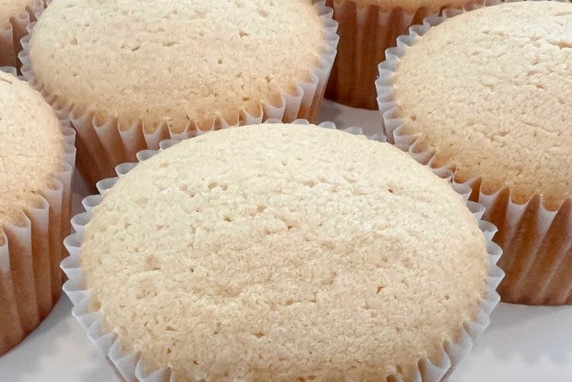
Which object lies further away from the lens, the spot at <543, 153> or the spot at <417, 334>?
the spot at <543, 153>
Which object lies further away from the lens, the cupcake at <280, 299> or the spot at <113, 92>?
the spot at <113, 92>
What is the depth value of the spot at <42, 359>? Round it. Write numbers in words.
nineteen centimetres
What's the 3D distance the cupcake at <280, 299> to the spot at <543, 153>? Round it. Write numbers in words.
six centimetres
